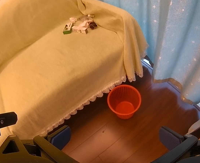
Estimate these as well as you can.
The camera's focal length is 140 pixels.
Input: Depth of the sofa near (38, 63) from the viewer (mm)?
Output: 778
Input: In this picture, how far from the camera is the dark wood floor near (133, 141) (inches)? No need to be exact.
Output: 32
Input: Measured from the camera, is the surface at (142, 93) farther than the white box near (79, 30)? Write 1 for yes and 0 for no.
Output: 1
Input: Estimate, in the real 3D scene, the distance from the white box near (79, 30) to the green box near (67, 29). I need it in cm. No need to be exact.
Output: 10
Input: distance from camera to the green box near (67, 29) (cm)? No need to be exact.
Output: 89
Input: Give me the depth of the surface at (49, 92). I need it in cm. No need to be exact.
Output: 67
